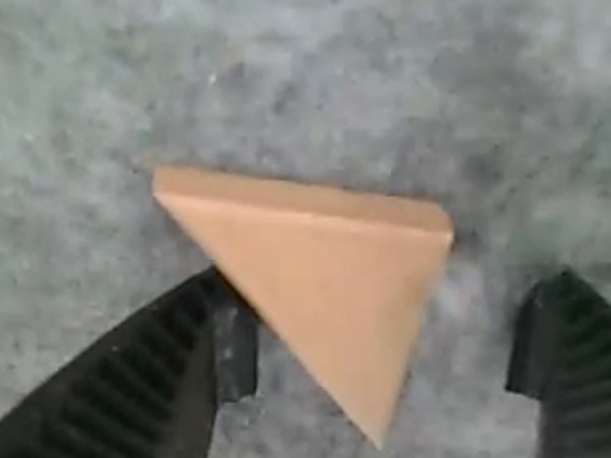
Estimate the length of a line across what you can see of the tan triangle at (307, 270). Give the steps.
Actual size ≈ 2.3 cm
Opposite edges: (259, 314), (393, 196)
Size in pixels = √((393 - 259)² + (314 - 196)²) = 179 px
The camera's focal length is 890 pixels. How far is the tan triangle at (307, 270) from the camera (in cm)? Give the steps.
Distance = focal length · actual size / size in pixels = 890 · 2.3 / 179 = 11.4 cm
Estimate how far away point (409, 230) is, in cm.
10.8
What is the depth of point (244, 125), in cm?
10.8
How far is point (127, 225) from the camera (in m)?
0.115
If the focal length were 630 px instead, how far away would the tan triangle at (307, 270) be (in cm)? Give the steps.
Distance = focal length · actual size / size in pixels = 630 · 2.3 / 179 = 8.1 cm
